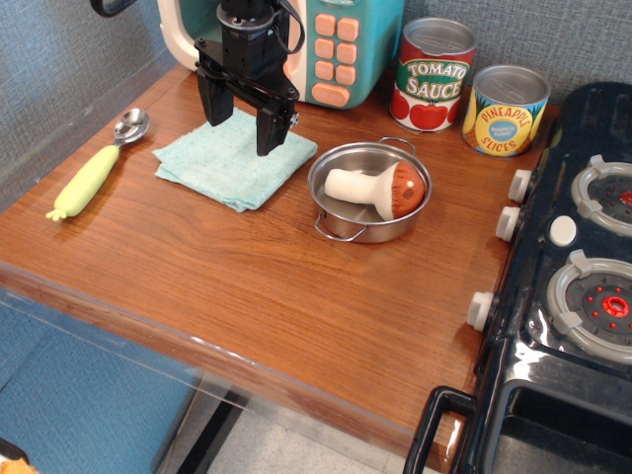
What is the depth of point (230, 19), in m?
0.418
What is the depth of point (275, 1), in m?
0.412
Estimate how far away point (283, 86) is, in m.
0.448
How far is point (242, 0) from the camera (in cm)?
40.7
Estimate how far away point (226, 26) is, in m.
0.416
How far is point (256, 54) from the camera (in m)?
0.439
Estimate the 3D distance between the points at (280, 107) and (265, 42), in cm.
4.7
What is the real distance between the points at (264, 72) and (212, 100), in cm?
5.9
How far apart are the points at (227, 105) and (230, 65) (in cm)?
6.4
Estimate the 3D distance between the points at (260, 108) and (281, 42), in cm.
5.2
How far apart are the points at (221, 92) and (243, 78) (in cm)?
5.5
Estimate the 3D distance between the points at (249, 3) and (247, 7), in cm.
0.4
